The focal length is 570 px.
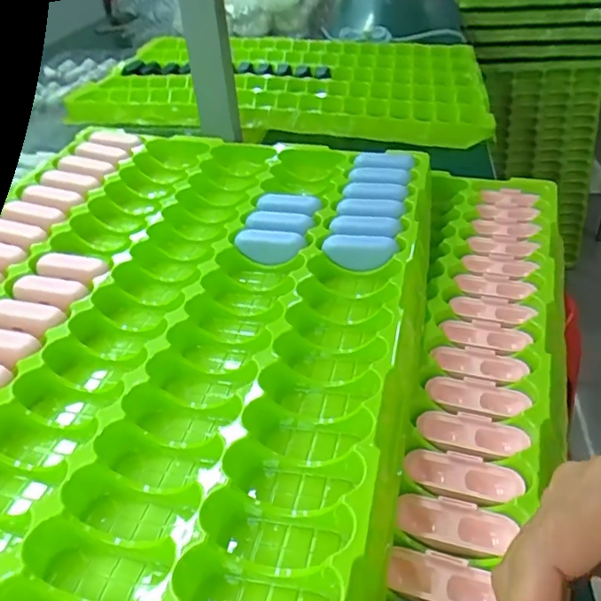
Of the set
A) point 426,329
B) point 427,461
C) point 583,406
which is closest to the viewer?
point 427,461

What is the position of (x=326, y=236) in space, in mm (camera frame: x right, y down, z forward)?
(22, -53, 468)

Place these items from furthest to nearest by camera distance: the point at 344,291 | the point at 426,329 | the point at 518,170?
1. the point at 518,170
2. the point at 344,291
3. the point at 426,329

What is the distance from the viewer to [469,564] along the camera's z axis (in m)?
0.28

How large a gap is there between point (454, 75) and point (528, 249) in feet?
1.50

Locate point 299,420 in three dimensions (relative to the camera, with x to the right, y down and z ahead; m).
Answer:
(-0.001, 0.071, 0.333)

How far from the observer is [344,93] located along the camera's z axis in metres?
0.79

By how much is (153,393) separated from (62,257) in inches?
6.60

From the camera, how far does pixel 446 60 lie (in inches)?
34.97

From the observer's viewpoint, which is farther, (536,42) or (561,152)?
(561,152)

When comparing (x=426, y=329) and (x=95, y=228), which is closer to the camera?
(x=426, y=329)

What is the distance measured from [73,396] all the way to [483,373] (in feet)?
0.89

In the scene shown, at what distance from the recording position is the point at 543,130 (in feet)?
5.22

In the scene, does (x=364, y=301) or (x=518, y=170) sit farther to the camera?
(x=518, y=170)

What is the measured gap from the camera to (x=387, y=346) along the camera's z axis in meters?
0.35

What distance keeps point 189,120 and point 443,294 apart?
17.20 inches

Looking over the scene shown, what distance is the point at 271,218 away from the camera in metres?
0.49

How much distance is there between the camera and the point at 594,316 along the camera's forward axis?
4.624 feet

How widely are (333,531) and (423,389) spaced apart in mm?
118

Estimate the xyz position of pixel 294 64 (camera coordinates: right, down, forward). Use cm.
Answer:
(-0.9, -38.0, 90.8)

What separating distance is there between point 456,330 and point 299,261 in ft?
0.43

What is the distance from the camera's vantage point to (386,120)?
2.291ft

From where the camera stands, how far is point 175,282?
0.46m
